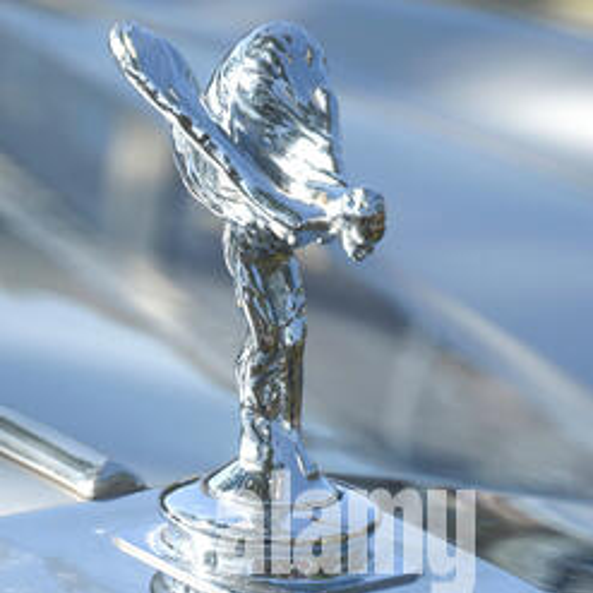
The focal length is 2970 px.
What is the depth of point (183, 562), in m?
0.666
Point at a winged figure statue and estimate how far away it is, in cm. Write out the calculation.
Pixel: (260, 210)
Endpoints: (241, 42), (294, 488)
Size in the image = √((294 − 241)² + (488 − 42)²) = 449 px
Real size ≈ 9.5 cm
Distance from the camera = focal length × real size / size in the image = 2970 × 9.5 / 449 = 62.8 cm
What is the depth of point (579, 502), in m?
0.785
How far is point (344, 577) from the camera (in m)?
0.661
